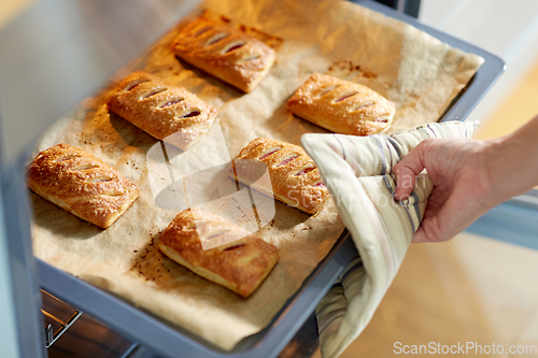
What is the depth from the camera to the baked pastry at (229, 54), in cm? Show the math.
Edges: (181, 29), (266, 73)
Real size across the view ≈ 10.0 cm
Size in pixels = √((266 − 181)² + (73 − 29)²) = 96 px
Focal length ≈ 1000 px
Distance = focal length × real size / size in pixels = 1000 × 10.0 / 96 = 104.2 cm
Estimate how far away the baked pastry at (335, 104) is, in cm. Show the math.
Edges: (295, 91), (391, 123)
Real size across the view ≈ 10.2 cm
Size in pixels = √((391 − 295)² + (123 − 91)²) = 101 px
Distance = focal length × real size / size in pixels = 1000 × 10.2 / 101 = 101.0 cm
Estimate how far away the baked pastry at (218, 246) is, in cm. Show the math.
Edges: (168, 224), (267, 276)
Real size across the view ≈ 9.8 cm
Size in pixels = √((267 − 168)² + (276 − 224)²) = 112 px
Distance = focal length × real size / size in pixels = 1000 × 9.8 / 112 = 87.5 cm
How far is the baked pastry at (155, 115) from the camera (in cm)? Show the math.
Edges: (120, 82), (205, 133)
Real size across the view ≈ 9.7 cm
Size in pixels = √((205 − 120)² + (133 − 82)²) = 99 px
Distance = focal length × real size / size in pixels = 1000 × 9.7 / 99 = 98.0 cm
